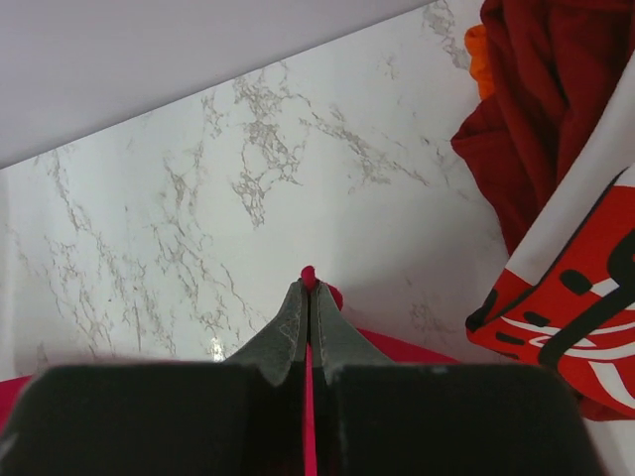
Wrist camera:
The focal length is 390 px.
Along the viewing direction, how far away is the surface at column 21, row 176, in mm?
about 463 mm

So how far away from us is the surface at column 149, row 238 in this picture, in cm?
about 38.0 cm

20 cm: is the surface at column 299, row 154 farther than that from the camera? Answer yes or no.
yes

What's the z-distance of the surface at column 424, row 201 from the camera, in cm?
about 28.0 cm

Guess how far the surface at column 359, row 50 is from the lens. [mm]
about 303 mm

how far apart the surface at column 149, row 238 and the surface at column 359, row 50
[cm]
about 25.9 cm

